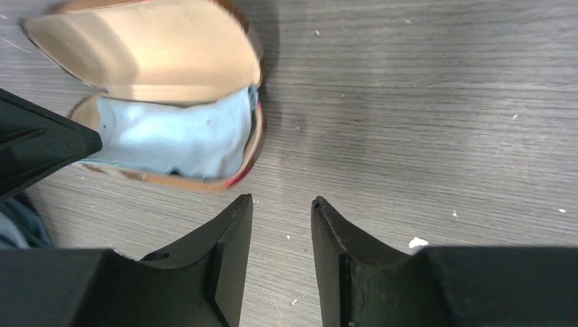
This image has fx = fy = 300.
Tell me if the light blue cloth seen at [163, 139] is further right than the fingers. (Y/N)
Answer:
N.
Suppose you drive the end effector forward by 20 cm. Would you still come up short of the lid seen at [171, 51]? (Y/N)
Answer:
N.
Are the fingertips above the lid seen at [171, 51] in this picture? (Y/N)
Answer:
N.
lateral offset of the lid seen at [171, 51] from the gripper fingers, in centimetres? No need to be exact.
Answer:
Left by 6 cm.
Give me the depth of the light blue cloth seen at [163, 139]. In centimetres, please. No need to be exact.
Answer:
Roughly 19 cm.
